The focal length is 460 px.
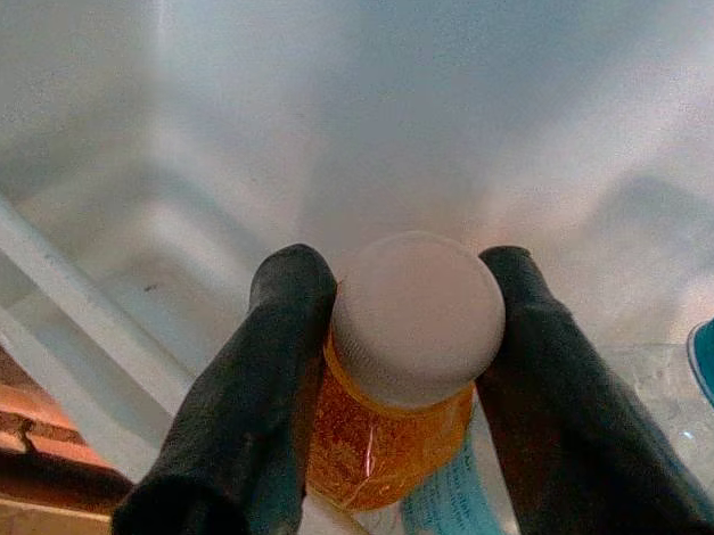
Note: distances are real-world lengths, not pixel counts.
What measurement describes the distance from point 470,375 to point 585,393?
18mm

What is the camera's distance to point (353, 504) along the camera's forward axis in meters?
0.11

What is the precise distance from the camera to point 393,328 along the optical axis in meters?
0.07

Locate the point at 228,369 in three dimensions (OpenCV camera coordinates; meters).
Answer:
(-0.017, 0.014, 0.063)

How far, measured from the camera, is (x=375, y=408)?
8.8cm

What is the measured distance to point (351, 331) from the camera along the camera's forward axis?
0.07 m

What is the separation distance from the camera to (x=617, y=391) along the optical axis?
6.2cm

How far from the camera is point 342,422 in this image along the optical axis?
0.09m

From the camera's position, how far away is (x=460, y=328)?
7.5cm

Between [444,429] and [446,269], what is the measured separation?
37mm

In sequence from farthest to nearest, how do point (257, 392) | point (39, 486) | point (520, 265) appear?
1. point (39, 486)
2. point (520, 265)
3. point (257, 392)

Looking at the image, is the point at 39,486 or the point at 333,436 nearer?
the point at 333,436

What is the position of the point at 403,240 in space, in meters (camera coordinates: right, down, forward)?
(0.008, -0.005, 0.083)

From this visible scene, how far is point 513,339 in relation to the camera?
0.245ft

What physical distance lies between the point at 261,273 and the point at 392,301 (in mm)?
28

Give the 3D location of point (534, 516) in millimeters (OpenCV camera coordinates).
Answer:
(26, 36, 68)

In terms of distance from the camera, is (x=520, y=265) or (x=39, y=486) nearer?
(x=520, y=265)

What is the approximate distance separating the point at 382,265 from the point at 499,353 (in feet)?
0.08

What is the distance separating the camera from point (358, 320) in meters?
0.07

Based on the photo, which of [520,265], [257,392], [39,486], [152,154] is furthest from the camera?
[39,486]

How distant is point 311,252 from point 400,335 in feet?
0.10

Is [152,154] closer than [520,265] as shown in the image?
No

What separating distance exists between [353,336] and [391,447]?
0.04 m
